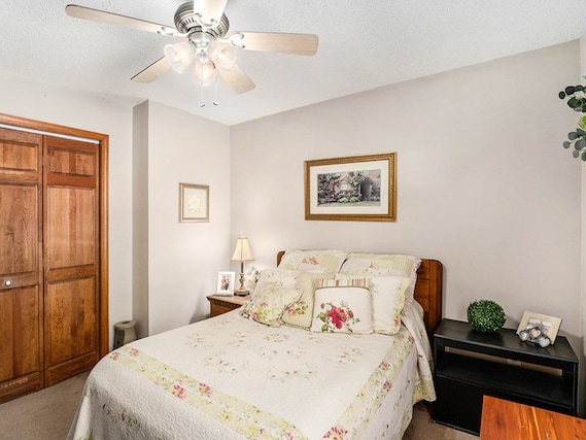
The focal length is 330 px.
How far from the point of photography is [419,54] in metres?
2.35

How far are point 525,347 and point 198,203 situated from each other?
3.08 metres

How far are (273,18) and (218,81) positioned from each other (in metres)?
1.04

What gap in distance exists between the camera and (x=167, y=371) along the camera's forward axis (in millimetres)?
1615

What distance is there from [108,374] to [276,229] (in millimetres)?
2229

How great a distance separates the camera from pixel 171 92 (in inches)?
116

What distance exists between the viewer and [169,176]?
10.9 feet

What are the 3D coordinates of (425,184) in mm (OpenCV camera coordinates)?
(1092, -289, 2769)

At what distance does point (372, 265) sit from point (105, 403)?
1992 mm

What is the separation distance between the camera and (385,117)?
2950 mm

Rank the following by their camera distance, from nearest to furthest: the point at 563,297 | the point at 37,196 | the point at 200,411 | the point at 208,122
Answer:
the point at 200,411, the point at 563,297, the point at 37,196, the point at 208,122

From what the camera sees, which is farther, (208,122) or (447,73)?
(208,122)

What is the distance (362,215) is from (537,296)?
139 cm

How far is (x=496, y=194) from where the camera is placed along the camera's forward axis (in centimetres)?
248

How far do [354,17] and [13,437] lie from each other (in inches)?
134

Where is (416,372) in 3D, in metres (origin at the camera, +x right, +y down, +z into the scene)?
(0.84, 1.04, 2.29)

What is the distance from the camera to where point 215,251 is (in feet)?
12.6

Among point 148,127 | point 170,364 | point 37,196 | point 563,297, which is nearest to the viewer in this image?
point 170,364

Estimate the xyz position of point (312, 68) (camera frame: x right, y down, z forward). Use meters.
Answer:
(0.15, -1.17, 2.55)

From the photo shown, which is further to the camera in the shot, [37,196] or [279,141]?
[279,141]

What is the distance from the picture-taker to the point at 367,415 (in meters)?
1.52

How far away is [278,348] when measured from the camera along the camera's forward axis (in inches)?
75.3

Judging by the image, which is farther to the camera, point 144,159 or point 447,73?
point 144,159
